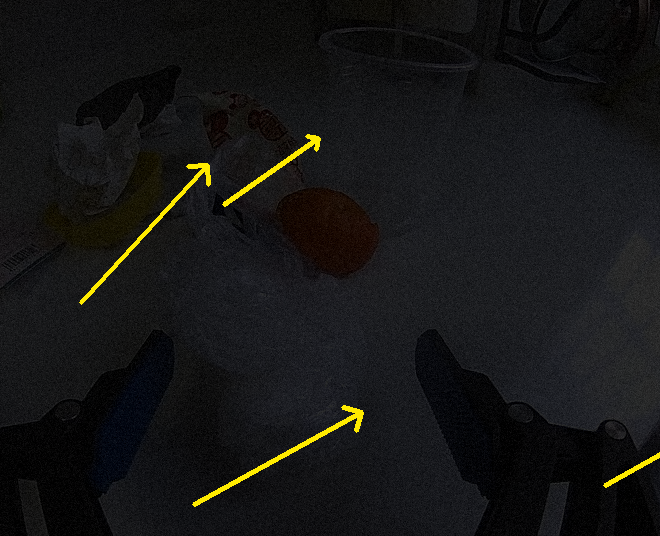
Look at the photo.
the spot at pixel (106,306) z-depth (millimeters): 150
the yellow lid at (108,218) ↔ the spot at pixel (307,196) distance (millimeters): 102
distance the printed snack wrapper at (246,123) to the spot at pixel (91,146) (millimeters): 89
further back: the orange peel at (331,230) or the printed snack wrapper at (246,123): printed snack wrapper
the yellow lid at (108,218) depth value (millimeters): 158
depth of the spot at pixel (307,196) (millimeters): 148
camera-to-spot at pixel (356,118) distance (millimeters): 152
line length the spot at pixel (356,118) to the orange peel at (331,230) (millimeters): 52
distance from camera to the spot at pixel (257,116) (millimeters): 191
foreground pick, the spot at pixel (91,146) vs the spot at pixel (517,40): spot at pixel (91,146)
